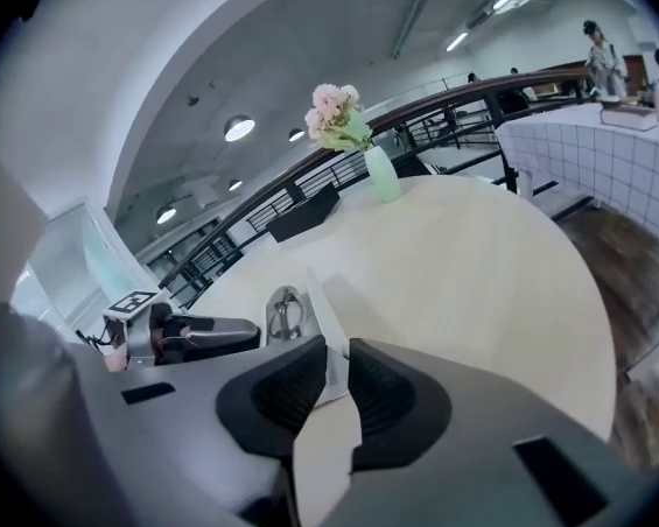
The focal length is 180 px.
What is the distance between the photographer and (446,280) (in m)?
0.148

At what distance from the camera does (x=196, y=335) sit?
0.148 meters

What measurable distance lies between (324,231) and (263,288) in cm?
20.4

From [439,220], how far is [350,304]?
174mm

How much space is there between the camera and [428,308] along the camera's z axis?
138 millimetres

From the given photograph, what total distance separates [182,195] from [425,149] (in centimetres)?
555.0

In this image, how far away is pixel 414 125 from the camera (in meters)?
3.810

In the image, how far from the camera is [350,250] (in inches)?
11.67

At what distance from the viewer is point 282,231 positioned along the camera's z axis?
576 millimetres

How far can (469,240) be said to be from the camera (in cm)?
16.4

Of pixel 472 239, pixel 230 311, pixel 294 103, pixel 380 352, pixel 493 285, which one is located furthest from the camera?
pixel 294 103

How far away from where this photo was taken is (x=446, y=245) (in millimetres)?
180

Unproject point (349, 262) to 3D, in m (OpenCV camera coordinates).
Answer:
(0.030, -0.001, 0.266)

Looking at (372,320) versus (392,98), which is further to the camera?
(392,98)

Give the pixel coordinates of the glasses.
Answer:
(282, 315)

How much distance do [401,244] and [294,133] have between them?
548.9 centimetres

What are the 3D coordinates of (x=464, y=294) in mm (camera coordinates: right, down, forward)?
(115, 28, 126)

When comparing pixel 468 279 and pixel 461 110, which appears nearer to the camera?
pixel 468 279
